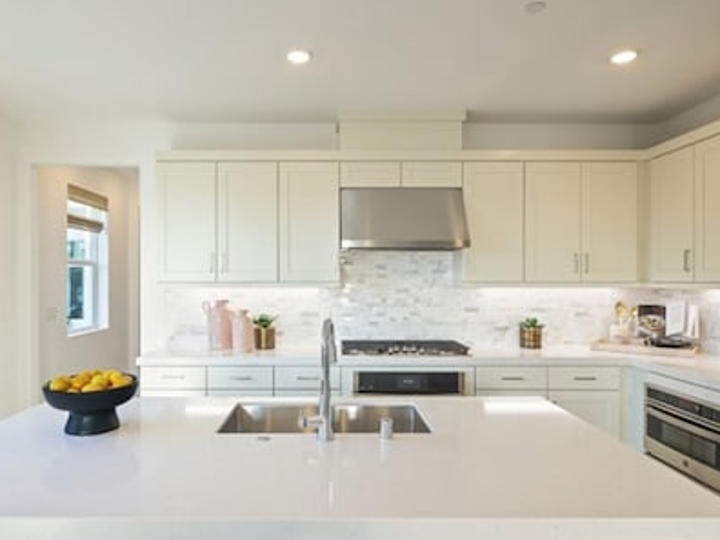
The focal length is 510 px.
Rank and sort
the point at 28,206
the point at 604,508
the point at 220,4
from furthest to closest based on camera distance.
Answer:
the point at 28,206
the point at 220,4
the point at 604,508

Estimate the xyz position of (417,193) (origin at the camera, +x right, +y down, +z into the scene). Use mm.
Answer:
(386, -523, 3575)

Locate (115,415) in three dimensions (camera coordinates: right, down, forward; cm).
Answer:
(-85, 51, 172)

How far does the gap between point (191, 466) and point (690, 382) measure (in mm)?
2672

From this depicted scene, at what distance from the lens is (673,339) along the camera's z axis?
364cm

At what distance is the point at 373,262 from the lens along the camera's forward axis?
3891 millimetres

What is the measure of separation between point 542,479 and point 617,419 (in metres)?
2.42

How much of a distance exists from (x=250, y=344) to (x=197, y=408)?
1.55 metres

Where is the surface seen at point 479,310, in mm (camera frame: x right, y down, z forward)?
(897, 310, 3949)

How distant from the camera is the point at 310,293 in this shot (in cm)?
387

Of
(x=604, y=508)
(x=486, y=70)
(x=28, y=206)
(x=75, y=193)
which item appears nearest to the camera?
(x=604, y=508)

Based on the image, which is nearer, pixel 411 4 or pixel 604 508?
pixel 604 508

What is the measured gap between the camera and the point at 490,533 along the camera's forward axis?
3.63ft

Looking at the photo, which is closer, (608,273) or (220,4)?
(220,4)

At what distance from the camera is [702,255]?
3.18 m

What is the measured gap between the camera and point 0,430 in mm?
1678

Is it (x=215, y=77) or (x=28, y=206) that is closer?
(x=215, y=77)

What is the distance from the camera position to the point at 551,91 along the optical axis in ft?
10.9

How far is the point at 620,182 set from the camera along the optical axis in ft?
12.2

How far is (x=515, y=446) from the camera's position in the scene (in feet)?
5.24

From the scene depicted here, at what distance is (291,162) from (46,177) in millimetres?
2133

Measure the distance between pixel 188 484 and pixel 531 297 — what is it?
3238 mm

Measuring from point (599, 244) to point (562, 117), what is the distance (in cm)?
96
